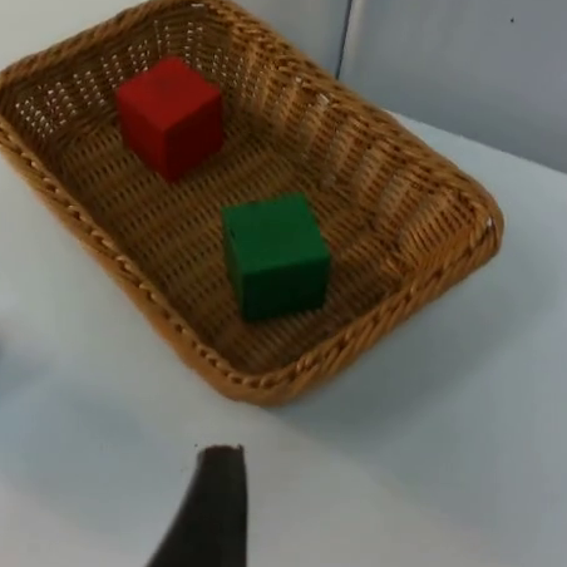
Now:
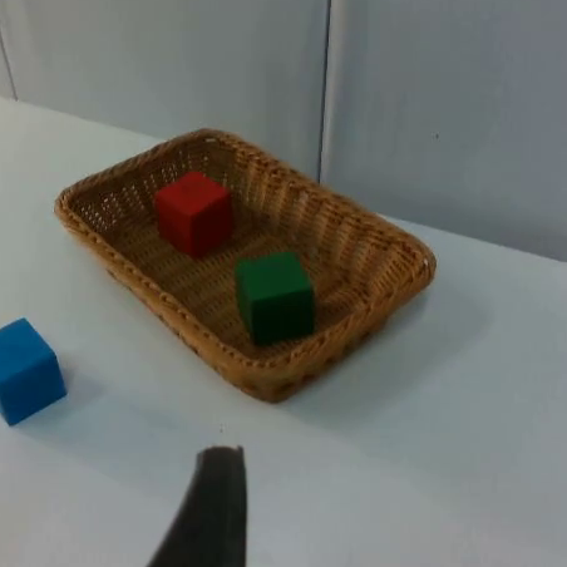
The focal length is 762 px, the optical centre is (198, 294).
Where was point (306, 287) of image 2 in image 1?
[321, 256]
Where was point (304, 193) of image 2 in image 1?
[322, 98]
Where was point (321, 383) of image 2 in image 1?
[331, 376]
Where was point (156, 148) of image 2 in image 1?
[121, 16]
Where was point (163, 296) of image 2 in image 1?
[121, 261]
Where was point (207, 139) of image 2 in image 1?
[193, 4]
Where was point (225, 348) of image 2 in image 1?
[204, 350]
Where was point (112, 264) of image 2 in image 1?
[51, 202]
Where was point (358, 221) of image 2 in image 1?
[396, 149]
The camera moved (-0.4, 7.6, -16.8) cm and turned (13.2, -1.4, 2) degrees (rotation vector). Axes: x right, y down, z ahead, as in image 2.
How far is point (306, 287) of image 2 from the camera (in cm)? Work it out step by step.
In image 1: (321, 256)
Lens distortion: small
With the camera's turn undone = (321, 256) rotated by (-13.2, 1.4, -2) degrees = (344, 429)
Shift in y = 429 - 287 = 142 px
Pixels from centre = 429 - 294 = 135 px
Depth = (focal length * move down - pixels from centre * move ahead) / shift = (762 * 7.6 - 135 * (-16.8)) / 142 = (5791.2 - (-2268)) / 142 = 8059.2 / 142 = 56.8 cm
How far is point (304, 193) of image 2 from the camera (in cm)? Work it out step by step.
In image 1: (322, 98)
Lens distortion: small
With the camera's turn undone = (322, 98) rotated by (-13.2, 1.4, -2) degrees = (333, 273)
Shift in y = 273 - 193 = 80 px
Pixels from centre = 273 - 294 = -21 px
Depth = (focal length * move down - pixels from centre * move ahead) / shift = (762 * 7.6 - (-21) * (-16.8)) / 80 = (5791.2 - 352.8) / 80 = 5438.4 / 80 = 68.0 cm
